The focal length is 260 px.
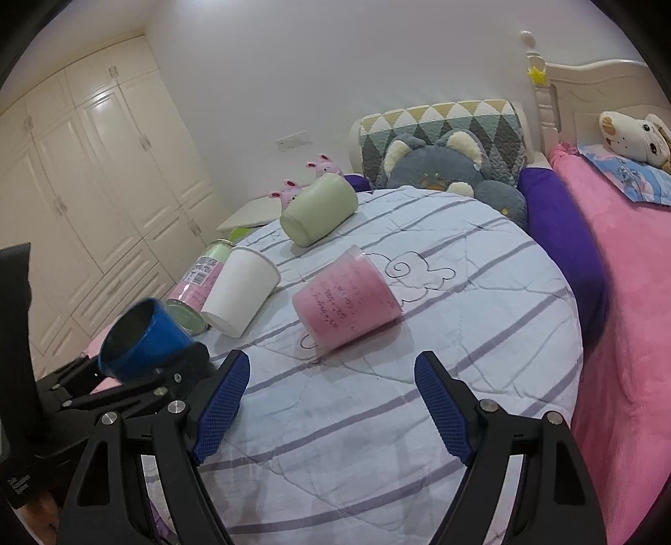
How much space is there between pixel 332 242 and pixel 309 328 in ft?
0.621

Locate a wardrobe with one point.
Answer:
(84, 168)

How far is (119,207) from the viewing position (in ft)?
4.211

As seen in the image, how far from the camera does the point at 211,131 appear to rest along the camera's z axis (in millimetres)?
1490

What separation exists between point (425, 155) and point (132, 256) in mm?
1860

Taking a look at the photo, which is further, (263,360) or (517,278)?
(263,360)

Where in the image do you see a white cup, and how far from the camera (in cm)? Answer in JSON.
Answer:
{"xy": [241, 289], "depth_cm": 26.4}

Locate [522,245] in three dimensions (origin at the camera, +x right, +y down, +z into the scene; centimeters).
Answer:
(20.0, -4.3, 21.4)

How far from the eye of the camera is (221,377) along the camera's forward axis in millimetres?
90

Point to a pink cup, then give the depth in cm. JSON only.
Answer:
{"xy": [346, 300], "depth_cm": 18.4}

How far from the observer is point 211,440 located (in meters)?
0.071

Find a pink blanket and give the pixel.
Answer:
(629,315)

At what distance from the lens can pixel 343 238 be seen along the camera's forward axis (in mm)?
352

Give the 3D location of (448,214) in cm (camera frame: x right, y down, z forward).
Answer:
(15.2, -9.4, 30.1)

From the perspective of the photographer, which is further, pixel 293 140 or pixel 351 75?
pixel 293 140

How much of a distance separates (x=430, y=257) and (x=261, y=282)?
0.185 m

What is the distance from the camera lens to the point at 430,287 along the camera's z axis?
0.738 ft

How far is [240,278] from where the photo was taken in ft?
0.876

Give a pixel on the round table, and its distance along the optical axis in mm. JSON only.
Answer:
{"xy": [378, 419], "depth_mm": 152}

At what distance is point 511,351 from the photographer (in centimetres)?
14.6

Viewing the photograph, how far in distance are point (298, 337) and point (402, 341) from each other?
9.9 cm

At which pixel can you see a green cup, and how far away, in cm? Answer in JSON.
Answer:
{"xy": [319, 214], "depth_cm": 35.1}
